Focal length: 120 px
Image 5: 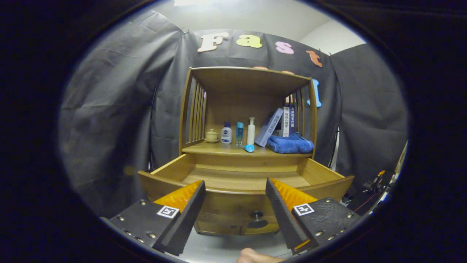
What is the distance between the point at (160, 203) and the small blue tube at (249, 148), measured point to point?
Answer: 39.9 centimeters.
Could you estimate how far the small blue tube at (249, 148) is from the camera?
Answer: 45.7 centimeters.
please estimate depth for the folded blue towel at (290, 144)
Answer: 43.3 centimeters.
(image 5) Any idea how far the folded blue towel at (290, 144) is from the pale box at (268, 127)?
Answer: 20.0 centimeters.
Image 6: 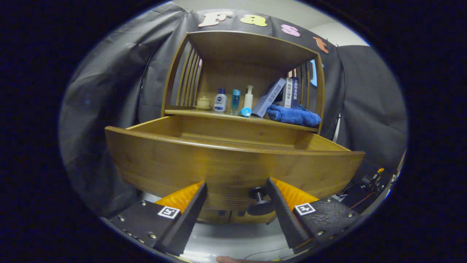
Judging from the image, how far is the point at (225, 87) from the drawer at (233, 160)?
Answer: 62.3 centimeters.
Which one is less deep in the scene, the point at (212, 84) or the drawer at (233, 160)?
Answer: The drawer at (233, 160).
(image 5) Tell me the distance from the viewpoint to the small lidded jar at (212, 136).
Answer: 66.0 centimeters.
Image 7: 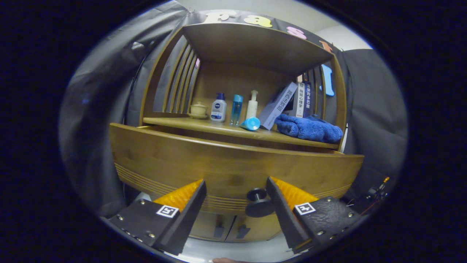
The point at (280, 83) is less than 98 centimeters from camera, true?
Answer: Yes.
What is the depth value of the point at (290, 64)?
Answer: 42.0 centimeters.
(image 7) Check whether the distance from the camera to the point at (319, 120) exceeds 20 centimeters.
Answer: Yes.
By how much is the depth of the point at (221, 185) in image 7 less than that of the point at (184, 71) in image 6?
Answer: 24.8 centimeters.
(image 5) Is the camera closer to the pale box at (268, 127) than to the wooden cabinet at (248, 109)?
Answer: Yes.
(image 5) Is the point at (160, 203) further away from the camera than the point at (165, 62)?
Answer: No.
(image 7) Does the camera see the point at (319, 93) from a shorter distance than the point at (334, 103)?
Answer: Yes.
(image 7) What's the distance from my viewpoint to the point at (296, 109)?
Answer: 42.1 centimeters.
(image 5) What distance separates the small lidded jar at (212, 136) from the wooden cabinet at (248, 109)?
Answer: 30.7 centimeters.
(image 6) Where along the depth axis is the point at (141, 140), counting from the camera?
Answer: 12.3 centimeters.
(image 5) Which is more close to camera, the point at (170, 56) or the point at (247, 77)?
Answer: The point at (247, 77).
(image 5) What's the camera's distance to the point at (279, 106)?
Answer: 75.0 centimeters.
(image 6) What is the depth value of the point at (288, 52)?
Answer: 37.0 centimeters.
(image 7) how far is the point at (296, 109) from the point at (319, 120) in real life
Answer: 11.4 centimeters.
